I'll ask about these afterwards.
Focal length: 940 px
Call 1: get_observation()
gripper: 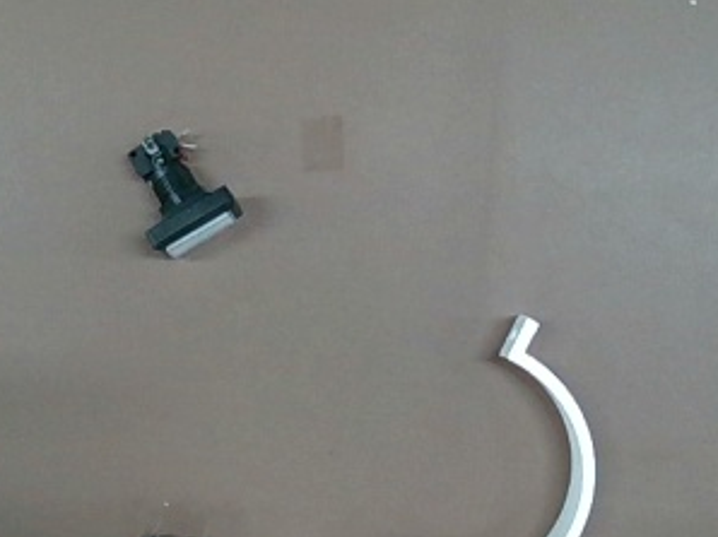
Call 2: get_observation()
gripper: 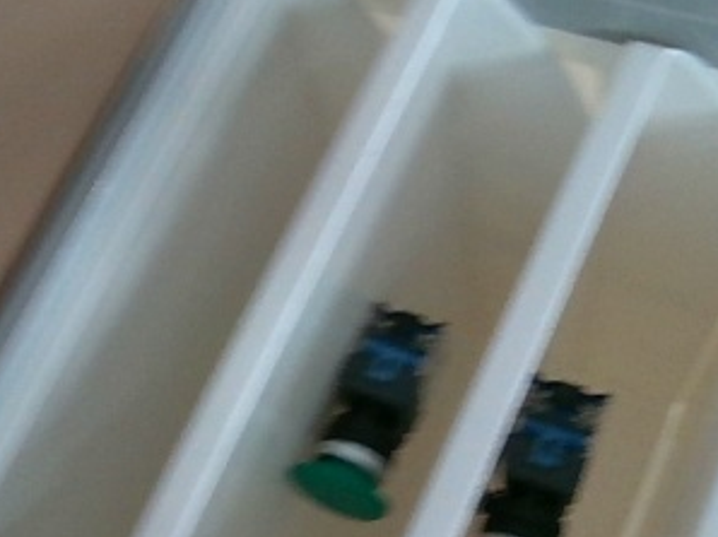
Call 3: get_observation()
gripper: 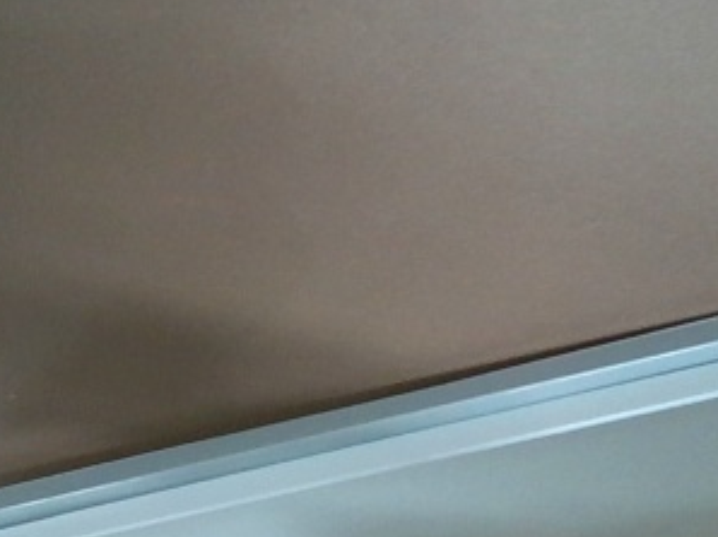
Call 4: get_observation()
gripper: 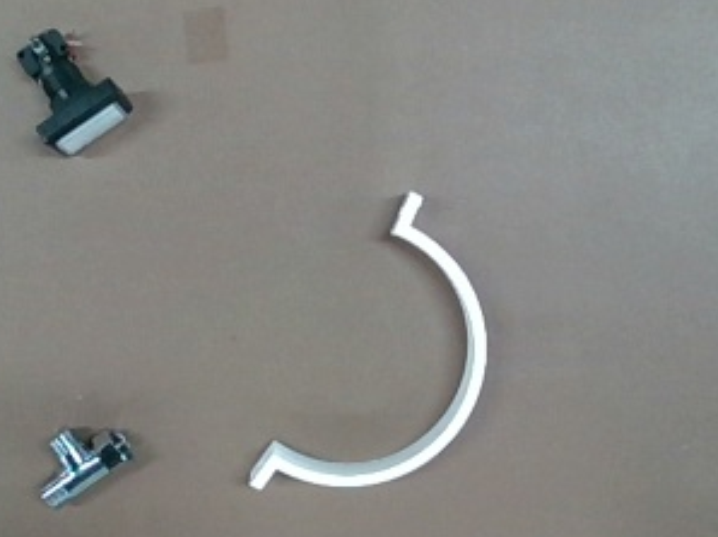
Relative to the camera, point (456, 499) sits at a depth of 565 millimeters.
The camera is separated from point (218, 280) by 550 millimeters.
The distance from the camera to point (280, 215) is 551 millimeters.
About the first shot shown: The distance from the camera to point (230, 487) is 527 millimeters.
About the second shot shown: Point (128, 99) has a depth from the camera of 307 millimeters.
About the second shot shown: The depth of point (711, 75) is 299 millimeters.
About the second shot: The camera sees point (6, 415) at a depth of 276 millimeters.
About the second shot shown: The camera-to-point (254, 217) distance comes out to 327 millimeters.
